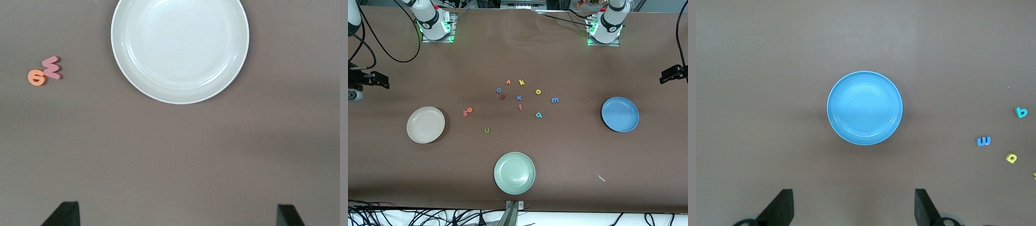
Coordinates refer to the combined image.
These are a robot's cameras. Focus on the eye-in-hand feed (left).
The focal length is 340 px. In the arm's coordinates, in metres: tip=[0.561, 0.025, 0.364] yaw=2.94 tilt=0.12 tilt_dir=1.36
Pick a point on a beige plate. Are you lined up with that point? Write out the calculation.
Beige plate: pixel (180, 35)
Going straight down, the gripper lands at: (194, 73)
Gap right in the image ≈ -0.020 m
Gap up in the image ≈ 0.059 m
Image right, in the arm's axes = (cos(yaw), sin(yaw)) = (cos(2.94), sin(2.94)) = (-0.980, 0.200)
Image up, in the arm's axes = (-sin(yaw), cos(yaw)) = (-0.200, -0.980)
Move = gap right × image right + gap up × image up = -0.020 × (-0.980, 0.200) + 0.059 × (-0.200, -0.980) = (0.008, -0.062) m
Target = tip + move = (0.561, 0.025) + (0.008, -0.062) = (0.569, -0.037) m
Distance to move = √(0.008² + (-0.062)²) = 0.063 m
Lined up (within 0.02 m)? 0.063 ≥ 0.02, so no
